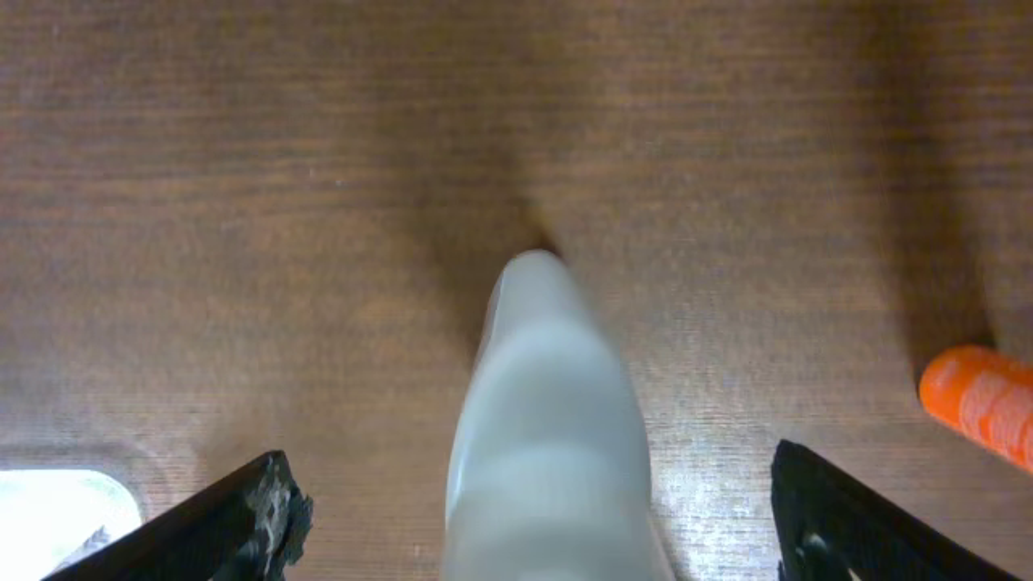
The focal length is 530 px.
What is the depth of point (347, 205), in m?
0.164
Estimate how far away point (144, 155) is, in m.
0.162
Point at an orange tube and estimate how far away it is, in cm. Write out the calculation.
Location: (977, 384)
Edge pixels: (970, 437), (1008, 361)
Span in the image = √((1008 − 970)² + (437 − 361)²) = 85 px
Actual span ≈ 2.5 cm
Distance from the camera = focal length × actual span ÷ span in the image = 530 × 2.5 ÷ 85 = 15.6 cm
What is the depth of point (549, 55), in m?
0.154
